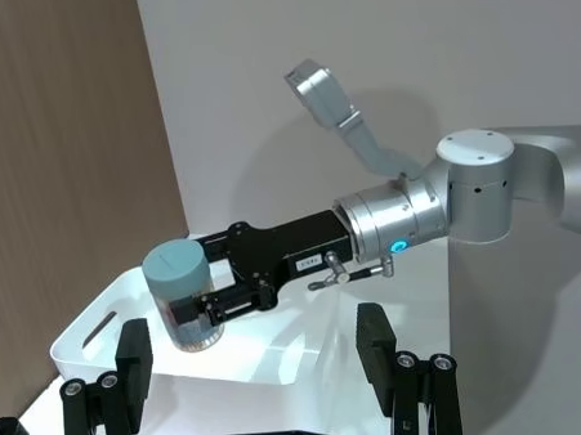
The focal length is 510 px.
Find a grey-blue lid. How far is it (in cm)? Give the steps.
Pixel: (174, 268)
Edges: (146, 280), (205, 258)
Apparent size = √((205 − 146)² + (280 − 258)²) = 63 px
True size ≈ 4.7 cm
Depth = focal length × true size ÷ apparent size = 510 × 4.7 ÷ 63 = 38.0 cm
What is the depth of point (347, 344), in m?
0.636
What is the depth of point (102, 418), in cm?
15.4
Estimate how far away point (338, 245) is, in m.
0.398
